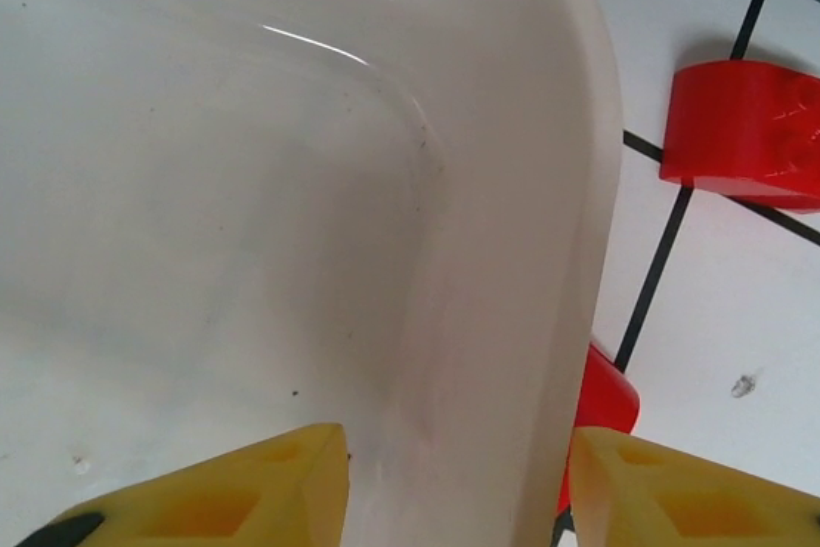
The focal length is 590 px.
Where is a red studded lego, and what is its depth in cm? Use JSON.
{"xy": [763, 133], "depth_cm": 14.8}
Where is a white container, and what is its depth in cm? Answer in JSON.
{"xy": [299, 123], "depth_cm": 14.4}
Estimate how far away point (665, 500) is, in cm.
6.9
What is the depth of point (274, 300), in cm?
14.0
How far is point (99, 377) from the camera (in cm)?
13.1
